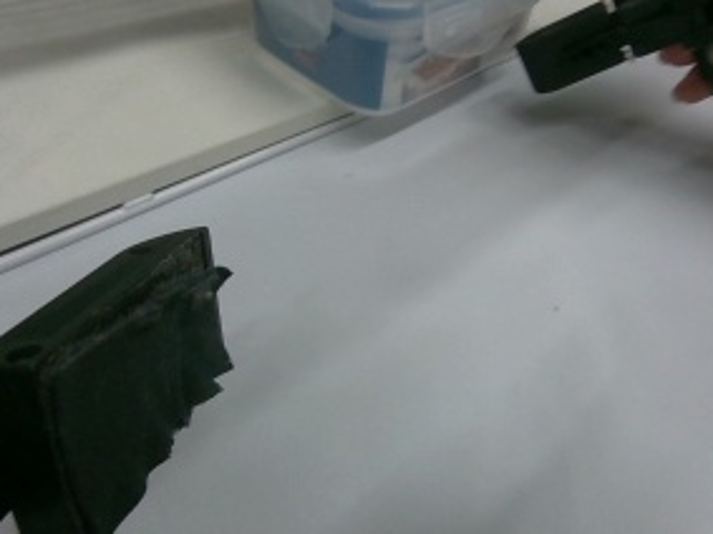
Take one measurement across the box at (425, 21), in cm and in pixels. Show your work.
Actual size ≈ 11.7 cm
Edge pixels: (255, 21), (525, 21)
Apparent size = 525 - 255 = 270 px
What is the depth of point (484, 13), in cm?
22.0
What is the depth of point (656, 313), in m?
0.194
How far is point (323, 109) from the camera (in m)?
0.225
